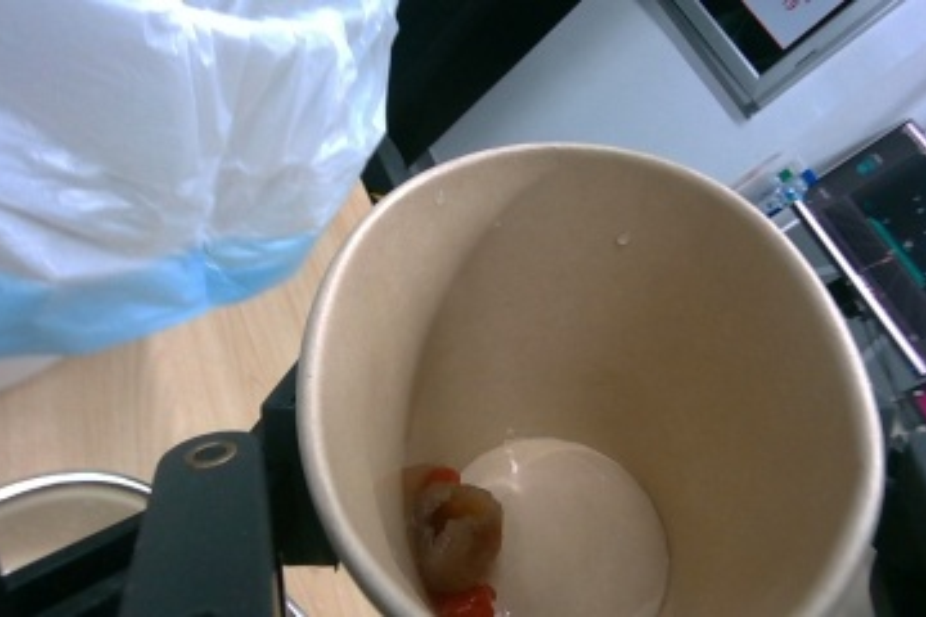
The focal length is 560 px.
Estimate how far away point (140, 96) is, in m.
0.132
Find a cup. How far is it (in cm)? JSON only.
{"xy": [603, 386], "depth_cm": 14.5}
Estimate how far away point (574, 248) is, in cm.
11.7
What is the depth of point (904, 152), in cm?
151.0
